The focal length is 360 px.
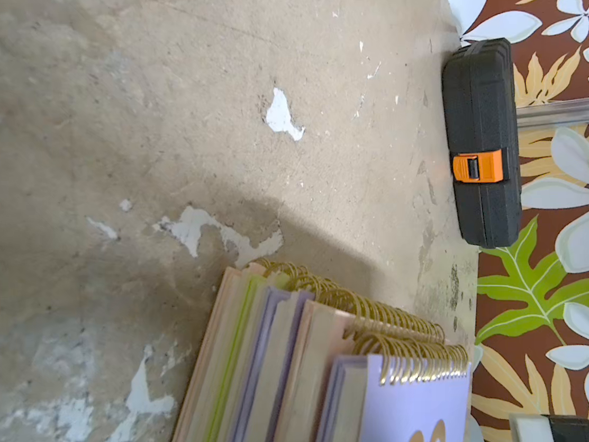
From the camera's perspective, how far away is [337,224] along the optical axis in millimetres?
222

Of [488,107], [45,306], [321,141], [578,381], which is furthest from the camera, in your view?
[578,381]

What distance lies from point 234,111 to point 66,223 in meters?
0.077

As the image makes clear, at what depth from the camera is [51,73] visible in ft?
0.323

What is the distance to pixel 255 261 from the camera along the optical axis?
0.535 ft

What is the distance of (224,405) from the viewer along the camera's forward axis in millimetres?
127

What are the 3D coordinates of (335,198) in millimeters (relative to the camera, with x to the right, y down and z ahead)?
(26, -14, 220)

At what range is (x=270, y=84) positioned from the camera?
17.0 centimetres

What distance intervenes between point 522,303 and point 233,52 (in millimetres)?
640

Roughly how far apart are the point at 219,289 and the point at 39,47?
9.4cm

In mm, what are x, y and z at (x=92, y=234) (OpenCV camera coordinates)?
(-60, 3, 110)

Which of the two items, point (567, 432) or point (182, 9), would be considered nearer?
point (182, 9)

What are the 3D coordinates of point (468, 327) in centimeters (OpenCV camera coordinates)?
(25.8, 14.6, 52.5)

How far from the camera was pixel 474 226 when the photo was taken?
1.535ft

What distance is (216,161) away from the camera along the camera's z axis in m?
0.146

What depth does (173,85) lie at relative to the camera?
129mm

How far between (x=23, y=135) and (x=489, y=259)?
2.326 ft

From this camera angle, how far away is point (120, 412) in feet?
0.392

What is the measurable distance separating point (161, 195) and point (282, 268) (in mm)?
52

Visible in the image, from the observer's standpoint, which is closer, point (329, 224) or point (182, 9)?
point (182, 9)

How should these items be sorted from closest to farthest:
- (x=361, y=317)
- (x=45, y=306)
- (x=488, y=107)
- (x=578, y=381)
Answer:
(x=45, y=306), (x=361, y=317), (x=488, y=107), (x=578, y=381)

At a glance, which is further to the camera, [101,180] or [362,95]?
[362,95]

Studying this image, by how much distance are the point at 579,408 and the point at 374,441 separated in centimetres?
59.6
